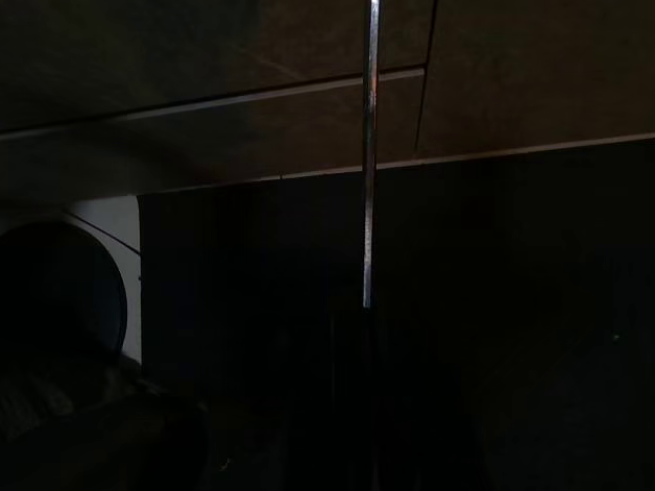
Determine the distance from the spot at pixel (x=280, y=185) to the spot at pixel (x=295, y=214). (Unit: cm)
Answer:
It comes to 5.4 centimetres.
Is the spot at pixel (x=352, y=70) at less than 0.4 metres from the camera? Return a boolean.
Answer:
true
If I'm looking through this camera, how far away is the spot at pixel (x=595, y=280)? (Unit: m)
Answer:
The spot at pixel (x=595, y=280) sits about 0.562 metres away.
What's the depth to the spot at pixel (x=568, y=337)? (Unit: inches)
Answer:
Roughly 22.3 inches from the viewpoint.
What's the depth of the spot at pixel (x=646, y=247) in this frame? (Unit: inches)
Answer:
The depth is 21.6 inches.
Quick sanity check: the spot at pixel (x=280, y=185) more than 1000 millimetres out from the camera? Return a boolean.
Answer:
false
